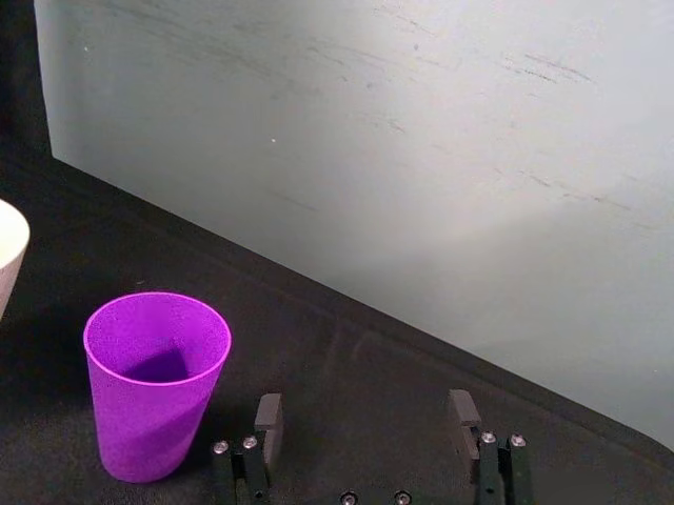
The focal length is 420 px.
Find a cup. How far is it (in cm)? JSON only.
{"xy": [155, 385], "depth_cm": 16.6}
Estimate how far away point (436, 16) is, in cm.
57.8
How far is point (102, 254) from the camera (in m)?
0.374
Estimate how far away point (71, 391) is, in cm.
25.6
